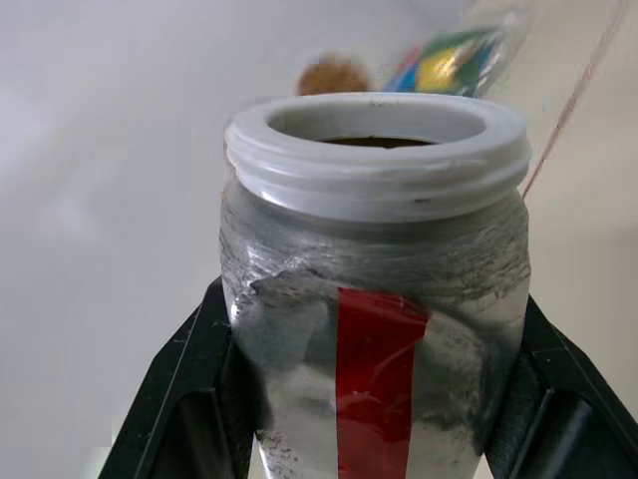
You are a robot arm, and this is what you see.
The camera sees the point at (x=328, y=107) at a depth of 7.2cm.
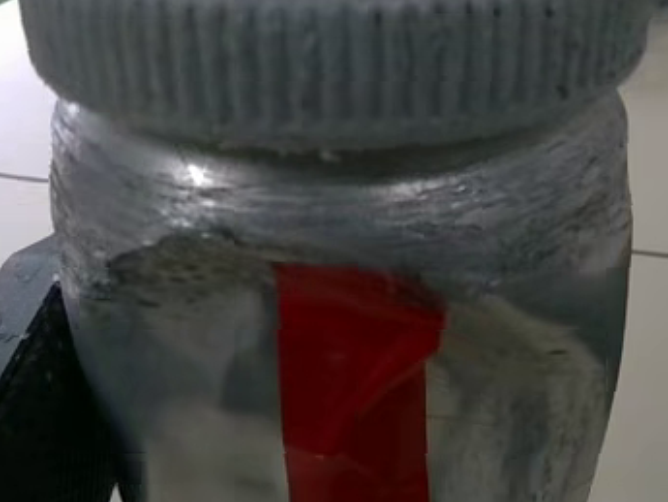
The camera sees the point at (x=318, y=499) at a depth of 6.7cm.
